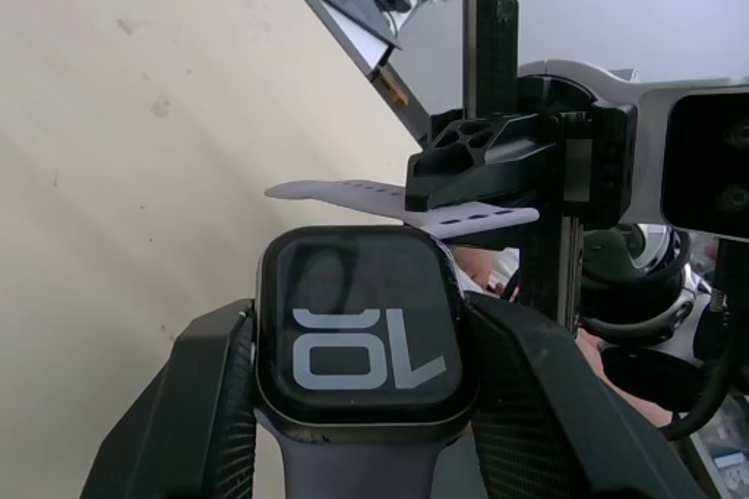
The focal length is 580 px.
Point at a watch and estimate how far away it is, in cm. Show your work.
Position in the image: (363, 334)
Endpoints: (260, 420), (468, 416)
Apparent span = sqrt((468 - 260)**2 + (420 - 416)**2) = 208 px
Physical span ~ 3.1 cm
Depth = focal length * physical span / apparent span = 580 * 3.1 / 208 = 8.6 cm
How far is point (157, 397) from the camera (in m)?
0.069
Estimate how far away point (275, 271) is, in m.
0.099
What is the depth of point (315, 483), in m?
0.090
